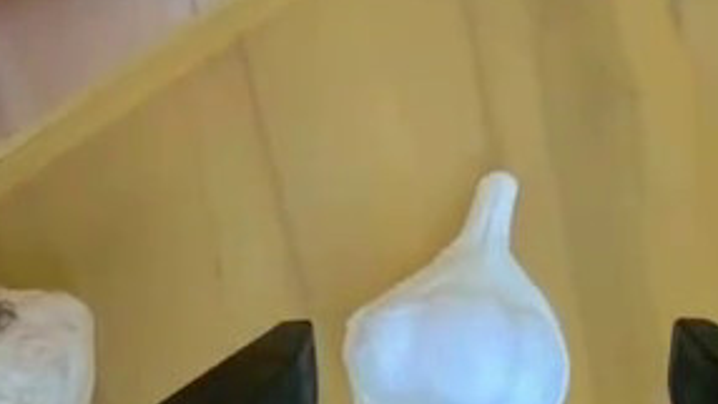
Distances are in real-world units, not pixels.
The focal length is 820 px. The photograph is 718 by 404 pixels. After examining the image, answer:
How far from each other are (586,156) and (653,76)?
0.106ft

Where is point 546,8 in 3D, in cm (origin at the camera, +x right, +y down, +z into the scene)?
(5.3, -5.5, 23.2)

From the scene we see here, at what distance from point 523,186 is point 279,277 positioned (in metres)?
0.075

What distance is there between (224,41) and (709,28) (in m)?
0.143

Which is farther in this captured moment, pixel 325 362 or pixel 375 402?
pixel 325 362

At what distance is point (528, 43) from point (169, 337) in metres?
0.127

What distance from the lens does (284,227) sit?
222 millimetres

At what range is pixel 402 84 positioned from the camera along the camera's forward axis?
225mm

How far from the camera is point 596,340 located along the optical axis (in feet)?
0.823

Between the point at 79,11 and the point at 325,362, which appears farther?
the point at 325,362

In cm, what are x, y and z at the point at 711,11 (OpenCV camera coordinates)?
(10.6, -5.7, 24.0)

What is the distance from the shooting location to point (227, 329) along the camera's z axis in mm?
222

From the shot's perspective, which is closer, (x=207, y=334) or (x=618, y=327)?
(x=207, y=334)

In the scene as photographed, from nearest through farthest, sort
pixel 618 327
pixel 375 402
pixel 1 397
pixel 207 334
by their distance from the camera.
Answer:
pixel 1 397, pixel 375 402, pixel 207 334, pixel 618 327

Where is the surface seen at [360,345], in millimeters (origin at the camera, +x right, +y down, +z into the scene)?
(1, 33, 189)

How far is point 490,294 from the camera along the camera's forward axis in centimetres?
19.6

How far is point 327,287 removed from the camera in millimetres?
227

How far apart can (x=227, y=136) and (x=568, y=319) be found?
116mm

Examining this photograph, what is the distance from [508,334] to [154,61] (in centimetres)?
11.0

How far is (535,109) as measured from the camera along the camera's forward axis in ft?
0.772

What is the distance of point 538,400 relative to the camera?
0.631 feet

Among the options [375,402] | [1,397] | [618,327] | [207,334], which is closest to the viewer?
[1,397]

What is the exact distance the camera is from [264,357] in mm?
95
